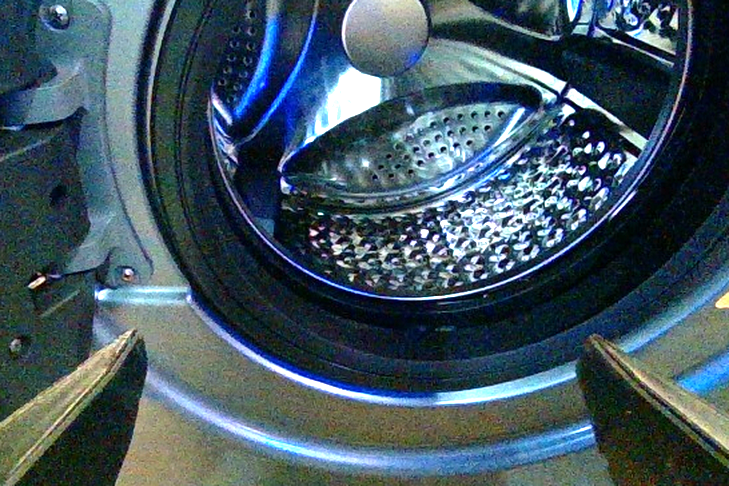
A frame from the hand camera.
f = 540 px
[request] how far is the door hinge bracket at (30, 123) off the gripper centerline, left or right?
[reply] Left 13.2 cm.
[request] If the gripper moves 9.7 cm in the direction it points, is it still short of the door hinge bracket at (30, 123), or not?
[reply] Yes.
